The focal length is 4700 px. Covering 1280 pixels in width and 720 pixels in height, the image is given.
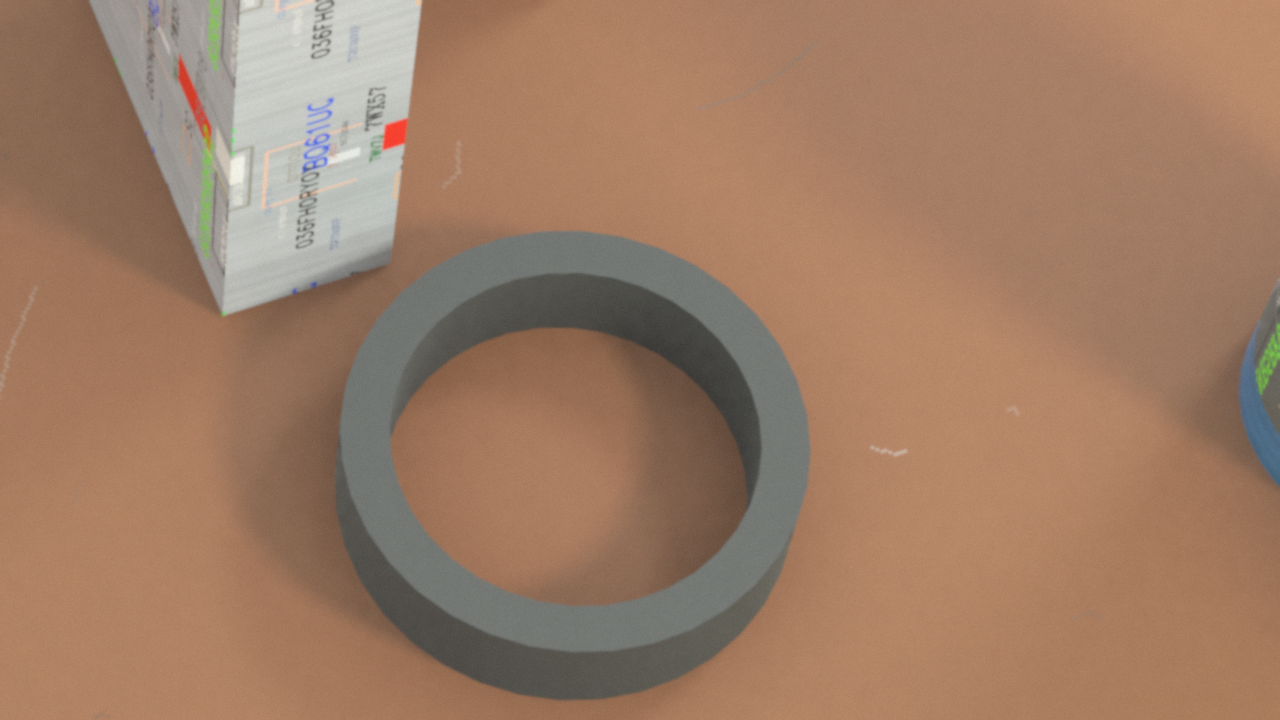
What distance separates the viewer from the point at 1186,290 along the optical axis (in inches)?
39.96

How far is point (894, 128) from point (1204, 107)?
0.230 ft

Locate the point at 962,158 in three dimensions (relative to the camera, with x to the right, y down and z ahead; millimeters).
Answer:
(70, -44, 1025)

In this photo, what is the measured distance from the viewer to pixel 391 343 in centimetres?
96.1

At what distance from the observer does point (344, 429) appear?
951 mm

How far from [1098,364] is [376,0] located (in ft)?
0.641

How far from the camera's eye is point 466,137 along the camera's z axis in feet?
3.327

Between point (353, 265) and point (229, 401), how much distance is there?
4.0cm

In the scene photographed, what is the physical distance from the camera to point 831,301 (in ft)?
3.296

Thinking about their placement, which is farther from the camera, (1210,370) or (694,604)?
(1210,370)

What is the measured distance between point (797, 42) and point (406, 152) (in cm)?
9.2

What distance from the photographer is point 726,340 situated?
3.182 feet

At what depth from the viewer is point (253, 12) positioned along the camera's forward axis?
2.898 feet

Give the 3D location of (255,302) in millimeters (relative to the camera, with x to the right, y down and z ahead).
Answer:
(-81, -12, 987)

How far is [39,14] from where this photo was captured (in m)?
1.017

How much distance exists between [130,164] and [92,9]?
1.56 inches

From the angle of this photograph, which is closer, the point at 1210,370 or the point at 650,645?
the point at 650,645

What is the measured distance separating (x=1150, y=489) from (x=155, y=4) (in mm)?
232

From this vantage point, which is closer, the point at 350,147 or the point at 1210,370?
the point at 350,147

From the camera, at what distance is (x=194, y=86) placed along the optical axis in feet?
3.088

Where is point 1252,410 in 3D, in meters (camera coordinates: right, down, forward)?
(0.130, 0.011, 0.994)
